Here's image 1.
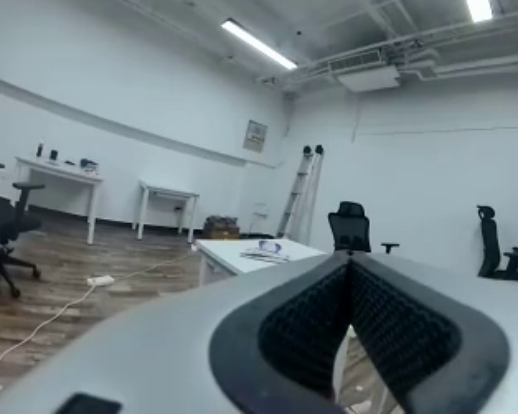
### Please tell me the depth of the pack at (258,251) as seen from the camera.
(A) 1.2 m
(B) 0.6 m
(A) 1.2 m

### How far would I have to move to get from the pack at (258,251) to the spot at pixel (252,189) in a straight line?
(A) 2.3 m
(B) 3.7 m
(B) 3.7 m

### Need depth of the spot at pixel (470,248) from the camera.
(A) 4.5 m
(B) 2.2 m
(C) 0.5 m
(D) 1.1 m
(B) 2.2 m

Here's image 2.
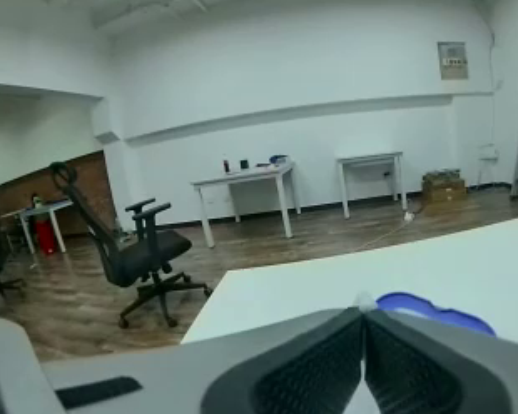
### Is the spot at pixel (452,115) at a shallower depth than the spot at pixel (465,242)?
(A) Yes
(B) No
(B) No

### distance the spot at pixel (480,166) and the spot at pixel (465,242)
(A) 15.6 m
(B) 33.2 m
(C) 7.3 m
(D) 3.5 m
(D) 3.5 m

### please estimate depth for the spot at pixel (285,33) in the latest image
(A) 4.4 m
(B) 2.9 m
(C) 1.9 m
(B) 2.9 m

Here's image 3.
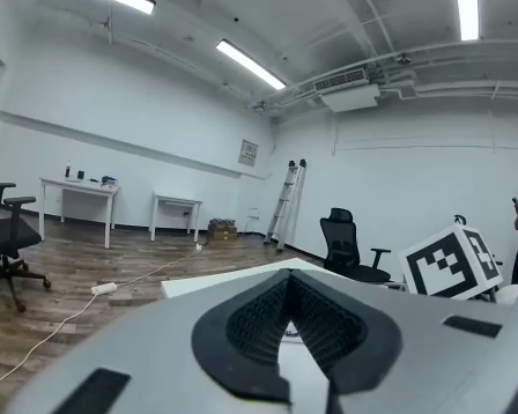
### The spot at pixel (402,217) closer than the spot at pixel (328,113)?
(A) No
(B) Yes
(B) Yes

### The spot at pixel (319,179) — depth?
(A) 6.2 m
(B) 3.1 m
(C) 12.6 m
(B) 3.1 m

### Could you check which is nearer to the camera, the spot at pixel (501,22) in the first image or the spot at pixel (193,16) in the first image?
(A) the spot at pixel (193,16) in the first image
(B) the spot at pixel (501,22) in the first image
(B) the spot at pixel (501,22) in the first image

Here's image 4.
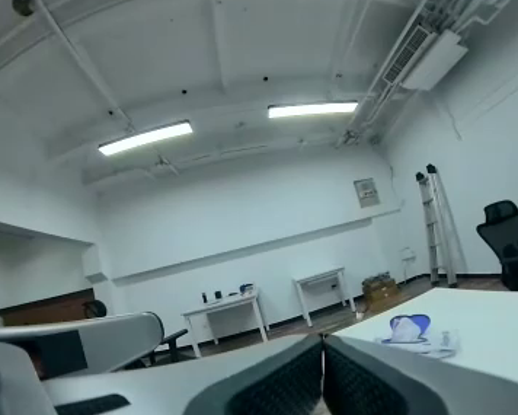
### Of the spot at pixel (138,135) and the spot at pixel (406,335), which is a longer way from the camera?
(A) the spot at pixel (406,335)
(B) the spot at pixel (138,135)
(B) the spot at pixel (138,135)

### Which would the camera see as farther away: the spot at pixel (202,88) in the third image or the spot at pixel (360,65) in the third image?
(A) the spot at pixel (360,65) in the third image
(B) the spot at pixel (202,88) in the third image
(B) the spot at pixel (202,88) in the third image

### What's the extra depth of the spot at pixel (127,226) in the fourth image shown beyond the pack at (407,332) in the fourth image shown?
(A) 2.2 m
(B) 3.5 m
(B) 3.5 m

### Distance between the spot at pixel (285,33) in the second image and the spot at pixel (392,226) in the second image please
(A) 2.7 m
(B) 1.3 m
(A) 2.7 m

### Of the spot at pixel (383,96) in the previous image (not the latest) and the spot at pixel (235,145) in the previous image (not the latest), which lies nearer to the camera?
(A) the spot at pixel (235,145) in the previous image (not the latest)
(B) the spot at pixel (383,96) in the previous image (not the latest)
(B) the spot at pixel (383,96) in the previous image (not the latest)

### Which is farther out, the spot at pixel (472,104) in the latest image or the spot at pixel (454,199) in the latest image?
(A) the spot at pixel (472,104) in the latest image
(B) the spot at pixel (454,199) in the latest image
(B) the spot at pixel (454,199) in the latest image

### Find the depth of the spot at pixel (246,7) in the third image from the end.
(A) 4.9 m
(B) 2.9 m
(B) 2.9 m

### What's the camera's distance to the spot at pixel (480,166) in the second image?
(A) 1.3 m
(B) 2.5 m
(B) 2.5 m

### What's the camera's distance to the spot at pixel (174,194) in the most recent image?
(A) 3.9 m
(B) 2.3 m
(A) 3.9 m

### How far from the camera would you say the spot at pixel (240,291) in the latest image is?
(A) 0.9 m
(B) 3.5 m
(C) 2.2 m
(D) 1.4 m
(B) 3.5 m

